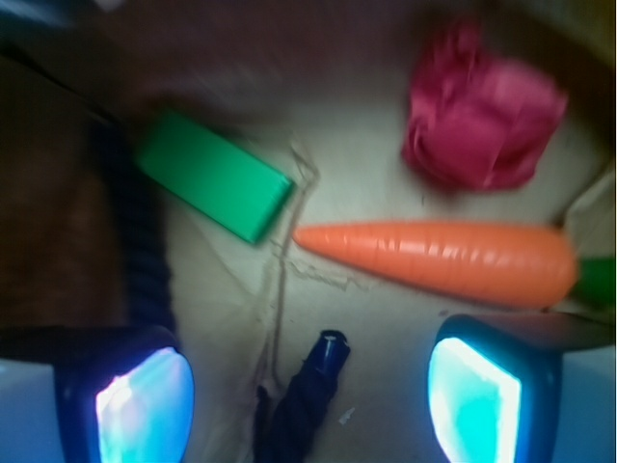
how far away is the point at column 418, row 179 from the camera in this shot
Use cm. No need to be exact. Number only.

13

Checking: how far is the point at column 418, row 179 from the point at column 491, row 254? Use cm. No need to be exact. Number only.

4

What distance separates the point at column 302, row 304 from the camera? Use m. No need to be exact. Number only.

0.13

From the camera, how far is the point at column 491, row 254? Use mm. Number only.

101

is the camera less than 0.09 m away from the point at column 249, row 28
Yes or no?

No

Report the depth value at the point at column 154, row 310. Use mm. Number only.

127

